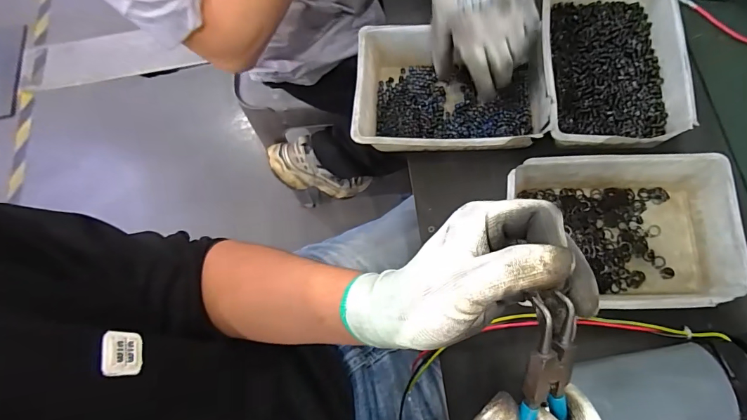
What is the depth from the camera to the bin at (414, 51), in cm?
43.9
